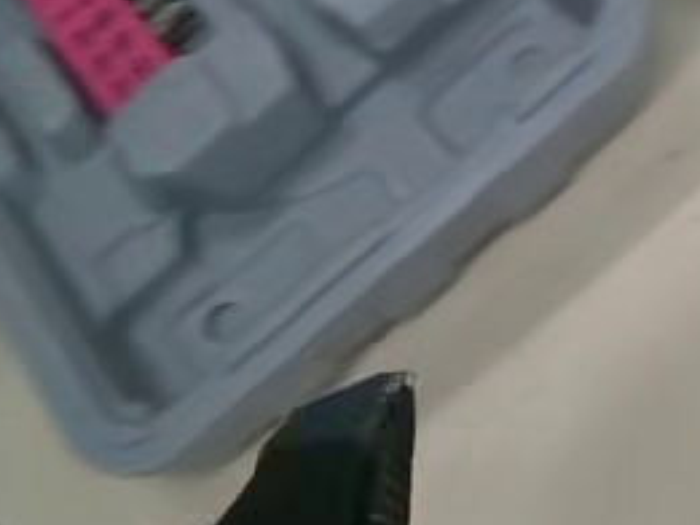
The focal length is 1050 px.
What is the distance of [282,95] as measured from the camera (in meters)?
0.187

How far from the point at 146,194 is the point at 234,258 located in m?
0.022

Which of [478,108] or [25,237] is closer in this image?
[478,108]

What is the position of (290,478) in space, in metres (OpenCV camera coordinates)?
(-0.004, 0.015, 0.075)

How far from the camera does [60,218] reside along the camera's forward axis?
0.677ft

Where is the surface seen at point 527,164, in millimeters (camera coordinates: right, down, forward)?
(28, -15, 164)

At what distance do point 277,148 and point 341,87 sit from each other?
0.016m

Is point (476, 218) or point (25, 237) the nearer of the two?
point (476, 218)

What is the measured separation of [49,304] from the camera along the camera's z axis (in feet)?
0.638

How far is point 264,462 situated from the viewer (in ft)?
0.254

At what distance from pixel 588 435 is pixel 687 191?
0.043 meters

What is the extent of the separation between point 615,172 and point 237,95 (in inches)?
2.67

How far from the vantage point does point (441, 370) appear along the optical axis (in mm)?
174

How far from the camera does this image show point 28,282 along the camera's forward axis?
0.646ft

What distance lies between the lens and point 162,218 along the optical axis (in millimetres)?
196

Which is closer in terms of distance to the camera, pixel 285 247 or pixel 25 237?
pixel 285 247

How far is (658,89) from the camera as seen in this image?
0.577 ft

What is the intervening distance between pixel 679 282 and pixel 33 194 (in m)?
0.123

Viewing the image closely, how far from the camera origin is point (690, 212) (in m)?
0.165

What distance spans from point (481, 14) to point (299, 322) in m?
0.064

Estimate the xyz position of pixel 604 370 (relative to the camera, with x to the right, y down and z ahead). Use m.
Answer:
(0.040, 0.017, 0.162)
